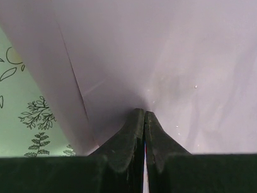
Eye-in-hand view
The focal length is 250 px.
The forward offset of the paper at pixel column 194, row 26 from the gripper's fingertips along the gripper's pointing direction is 1.5 in.
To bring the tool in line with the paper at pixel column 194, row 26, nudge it right.
